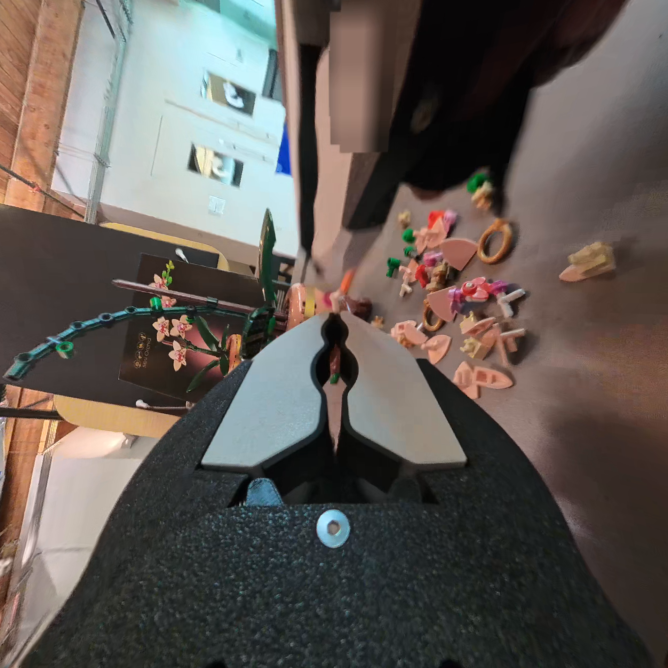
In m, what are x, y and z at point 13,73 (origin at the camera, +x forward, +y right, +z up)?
(2.922, -3.347, 2.715)

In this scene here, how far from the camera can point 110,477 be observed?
13.805 feet

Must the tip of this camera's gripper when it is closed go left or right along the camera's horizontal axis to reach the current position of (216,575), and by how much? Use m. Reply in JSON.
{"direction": "left", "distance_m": 0.019}

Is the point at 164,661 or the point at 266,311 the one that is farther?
the point at 266,311

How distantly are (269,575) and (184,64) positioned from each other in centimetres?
614.0

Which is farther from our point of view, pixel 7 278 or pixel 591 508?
pixel 7 278

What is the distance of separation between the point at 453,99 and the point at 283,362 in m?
0.078

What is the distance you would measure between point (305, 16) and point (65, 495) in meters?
6.027

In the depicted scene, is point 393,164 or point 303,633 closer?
point 303,633

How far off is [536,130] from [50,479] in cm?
601.5

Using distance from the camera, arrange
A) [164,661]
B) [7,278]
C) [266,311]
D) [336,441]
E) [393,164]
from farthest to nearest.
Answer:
[7,278], [336,441], [266,311], [393,164], [164,661]

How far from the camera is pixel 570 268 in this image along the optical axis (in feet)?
0.336

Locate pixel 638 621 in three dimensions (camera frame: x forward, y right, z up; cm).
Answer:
(7.3, 7.9, -7.5)

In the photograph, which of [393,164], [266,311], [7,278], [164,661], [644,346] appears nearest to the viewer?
[164,661]

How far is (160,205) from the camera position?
4200 mm

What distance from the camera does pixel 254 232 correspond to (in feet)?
15.265

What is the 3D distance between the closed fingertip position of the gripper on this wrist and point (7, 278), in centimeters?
61.9

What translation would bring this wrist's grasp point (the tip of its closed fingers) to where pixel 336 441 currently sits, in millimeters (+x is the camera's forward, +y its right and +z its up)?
(134, 2, -115)

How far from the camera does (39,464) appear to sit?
374.3 cm

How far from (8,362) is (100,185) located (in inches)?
187.89

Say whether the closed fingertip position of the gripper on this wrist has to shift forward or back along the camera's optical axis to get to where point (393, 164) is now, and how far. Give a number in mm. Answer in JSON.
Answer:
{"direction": "back", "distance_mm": 82}

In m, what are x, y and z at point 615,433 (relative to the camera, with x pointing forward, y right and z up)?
(0.084, 0.085, -0.030)

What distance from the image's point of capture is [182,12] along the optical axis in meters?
4.078

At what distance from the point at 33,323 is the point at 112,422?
204 millimetres

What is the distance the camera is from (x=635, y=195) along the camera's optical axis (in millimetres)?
91

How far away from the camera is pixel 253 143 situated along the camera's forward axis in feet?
14.825

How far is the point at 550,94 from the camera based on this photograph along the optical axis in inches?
5.01
